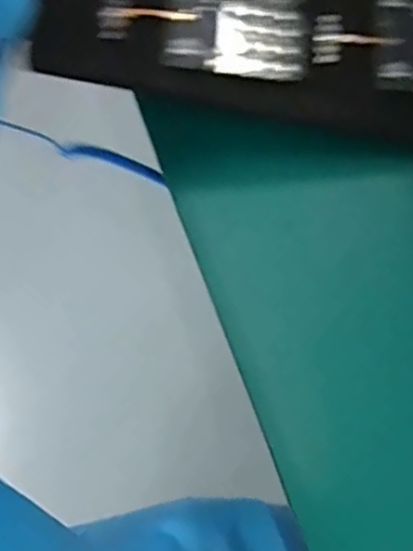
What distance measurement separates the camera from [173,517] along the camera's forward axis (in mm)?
465

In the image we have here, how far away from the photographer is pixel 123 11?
379mm

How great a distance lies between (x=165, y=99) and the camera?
394 millimetres

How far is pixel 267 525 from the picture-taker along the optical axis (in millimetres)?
493

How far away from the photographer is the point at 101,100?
593 mm

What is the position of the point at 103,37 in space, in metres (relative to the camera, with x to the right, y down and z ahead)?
(-0.058, -0.138, 0.376)

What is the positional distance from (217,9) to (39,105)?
232mm

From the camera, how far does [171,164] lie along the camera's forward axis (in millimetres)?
417

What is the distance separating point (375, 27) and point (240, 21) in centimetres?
8.8

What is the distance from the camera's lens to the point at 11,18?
354 mm

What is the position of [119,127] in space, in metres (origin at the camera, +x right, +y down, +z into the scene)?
(-0.081, -0.142, 0.617)

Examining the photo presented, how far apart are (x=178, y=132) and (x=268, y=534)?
308 mm

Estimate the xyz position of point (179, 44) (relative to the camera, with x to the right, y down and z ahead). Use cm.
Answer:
(-1.4, -13.5, 37.4)

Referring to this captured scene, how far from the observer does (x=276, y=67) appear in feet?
1.246

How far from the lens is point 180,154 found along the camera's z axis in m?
0.415

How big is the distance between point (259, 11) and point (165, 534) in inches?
13.89
